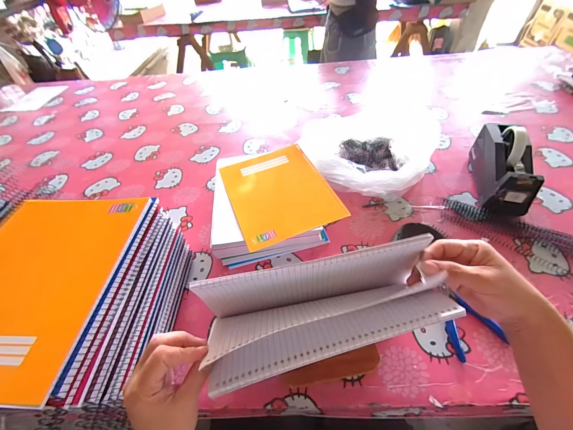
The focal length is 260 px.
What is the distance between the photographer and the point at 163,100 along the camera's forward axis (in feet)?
3.287

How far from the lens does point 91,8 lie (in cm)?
158.9

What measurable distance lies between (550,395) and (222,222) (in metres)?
0.473

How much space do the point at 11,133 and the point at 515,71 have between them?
6.100 feet

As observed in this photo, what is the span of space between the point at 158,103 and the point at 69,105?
14.26 inches

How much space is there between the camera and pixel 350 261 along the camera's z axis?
273mm

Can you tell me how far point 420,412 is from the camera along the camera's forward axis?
15.17 inches

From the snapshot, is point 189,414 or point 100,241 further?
point 100,241

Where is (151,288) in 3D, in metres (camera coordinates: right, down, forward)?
(-0.193, 0.104, 0.377)

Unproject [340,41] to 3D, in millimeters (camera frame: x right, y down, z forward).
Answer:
(325, -1049, 1599)

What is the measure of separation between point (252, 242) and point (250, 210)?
3.00 inches

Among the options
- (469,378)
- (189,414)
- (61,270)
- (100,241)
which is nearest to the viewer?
(189,414)

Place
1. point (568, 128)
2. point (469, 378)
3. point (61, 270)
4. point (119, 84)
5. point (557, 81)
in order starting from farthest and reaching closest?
point (119, 84) → point (557, 81) → point (568, 128) → point (61, 270) → point (469, 378)

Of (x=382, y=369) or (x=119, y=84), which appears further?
(x=119, y=84)

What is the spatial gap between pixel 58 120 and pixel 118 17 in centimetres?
131.1

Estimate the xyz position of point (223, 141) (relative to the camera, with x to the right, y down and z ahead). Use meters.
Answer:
(-0.186, -0.217, 0.783)

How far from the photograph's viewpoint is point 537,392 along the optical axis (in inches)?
9.95

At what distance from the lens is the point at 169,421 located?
0.228m

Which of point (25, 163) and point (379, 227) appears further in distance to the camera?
point (25, 163)

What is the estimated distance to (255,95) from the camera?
0.979m

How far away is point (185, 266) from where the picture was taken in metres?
0.485

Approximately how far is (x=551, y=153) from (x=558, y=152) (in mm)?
14

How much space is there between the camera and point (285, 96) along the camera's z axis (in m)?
0.953
